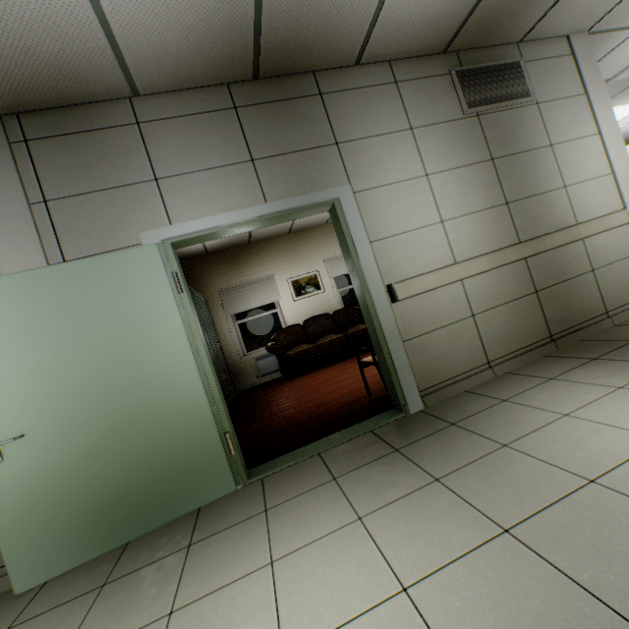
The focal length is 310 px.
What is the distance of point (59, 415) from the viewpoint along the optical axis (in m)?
2.16

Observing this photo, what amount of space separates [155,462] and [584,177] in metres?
5.12

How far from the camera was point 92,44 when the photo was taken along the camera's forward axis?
6.83ft

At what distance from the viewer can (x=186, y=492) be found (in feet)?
7.67

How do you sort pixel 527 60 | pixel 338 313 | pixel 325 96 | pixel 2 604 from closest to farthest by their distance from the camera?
pixel 2 604, pixel 325 96, pixel 527 60, pixel 338 313

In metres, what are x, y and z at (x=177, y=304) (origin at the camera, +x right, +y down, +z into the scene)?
(-1.09, -0.08, 2.50)

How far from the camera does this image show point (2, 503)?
6.63ft

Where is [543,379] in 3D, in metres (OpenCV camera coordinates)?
(1.95, 0.56, 2.68)

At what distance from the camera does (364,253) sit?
2.90 meters

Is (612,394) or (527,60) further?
(527,60)

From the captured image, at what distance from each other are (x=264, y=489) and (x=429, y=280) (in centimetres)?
229

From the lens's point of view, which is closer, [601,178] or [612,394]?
[612,394]

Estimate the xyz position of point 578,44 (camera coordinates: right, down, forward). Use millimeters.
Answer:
(3066, -3135, 3654)

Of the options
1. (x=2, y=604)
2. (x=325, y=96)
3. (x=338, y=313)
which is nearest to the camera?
(x=2, y=604)

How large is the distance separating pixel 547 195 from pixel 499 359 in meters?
1.90

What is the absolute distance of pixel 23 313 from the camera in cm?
216

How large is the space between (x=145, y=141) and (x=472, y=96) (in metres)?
3.23

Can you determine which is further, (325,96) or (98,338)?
(325,96)

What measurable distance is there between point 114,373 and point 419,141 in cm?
341

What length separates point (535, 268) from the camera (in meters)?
3.32

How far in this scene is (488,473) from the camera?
5.69 ft

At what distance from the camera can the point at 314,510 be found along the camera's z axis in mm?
1917

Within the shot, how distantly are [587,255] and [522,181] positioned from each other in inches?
43.7
